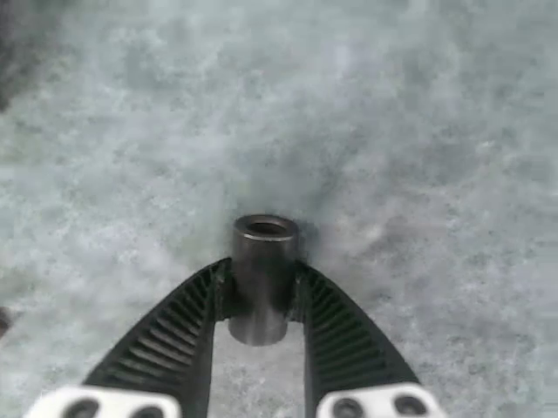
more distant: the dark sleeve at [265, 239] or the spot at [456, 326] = The spot at [456, 326]
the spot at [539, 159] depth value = 11cm
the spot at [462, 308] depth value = 13cm
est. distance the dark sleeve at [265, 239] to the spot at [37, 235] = 7cm
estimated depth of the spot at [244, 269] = 11cm
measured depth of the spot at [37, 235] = 12cm
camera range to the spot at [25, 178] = 11cm
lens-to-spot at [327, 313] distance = 10cm
